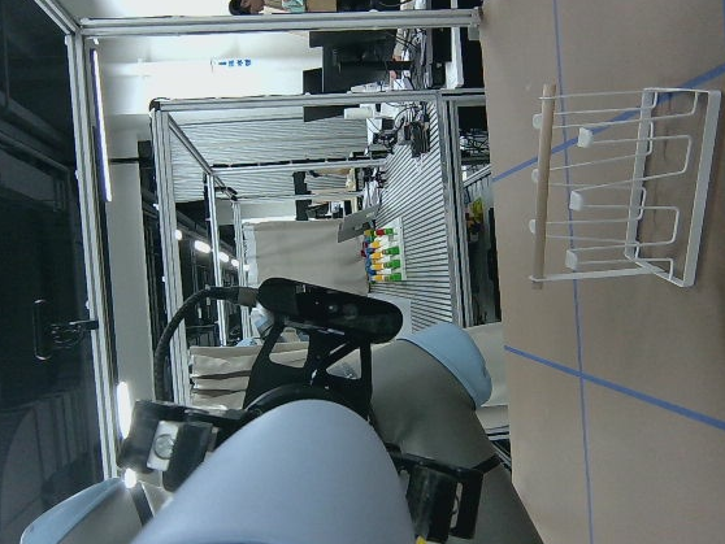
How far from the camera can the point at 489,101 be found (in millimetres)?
1403

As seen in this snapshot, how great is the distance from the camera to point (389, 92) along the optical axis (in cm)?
200.0

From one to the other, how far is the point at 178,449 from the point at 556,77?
1.01 metres

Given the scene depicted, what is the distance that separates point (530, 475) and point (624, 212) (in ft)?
2.38

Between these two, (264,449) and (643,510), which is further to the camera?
(643,510)

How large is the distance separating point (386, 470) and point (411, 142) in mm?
2290

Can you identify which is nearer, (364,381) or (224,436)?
(224,436)

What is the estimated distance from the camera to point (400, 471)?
0.834ft

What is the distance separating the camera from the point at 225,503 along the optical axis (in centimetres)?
12.9

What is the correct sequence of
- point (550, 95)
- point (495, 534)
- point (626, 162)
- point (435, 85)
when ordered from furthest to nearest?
point (435, 85)
point (626, 162)
point (550, 95)
point (495, 534)

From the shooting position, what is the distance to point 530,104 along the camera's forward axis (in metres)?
1.17

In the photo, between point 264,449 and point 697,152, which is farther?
point 697,152

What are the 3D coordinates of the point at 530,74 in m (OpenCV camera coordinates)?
(0.323, -0.379, 1.155)

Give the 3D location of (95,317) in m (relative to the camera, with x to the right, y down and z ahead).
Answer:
(-0.578, 0.099, 1.298)

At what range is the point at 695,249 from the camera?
70.5 cm

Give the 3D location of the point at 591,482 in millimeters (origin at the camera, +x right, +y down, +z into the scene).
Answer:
(399, 366, 1033)

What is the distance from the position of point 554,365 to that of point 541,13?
654mm

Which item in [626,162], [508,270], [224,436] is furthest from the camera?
[508,270]

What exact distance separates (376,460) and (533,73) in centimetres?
111.4

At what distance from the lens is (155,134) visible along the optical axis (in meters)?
1.99

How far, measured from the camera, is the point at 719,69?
651 millimetres

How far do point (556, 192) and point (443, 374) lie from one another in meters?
0.70

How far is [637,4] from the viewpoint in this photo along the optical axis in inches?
31.13
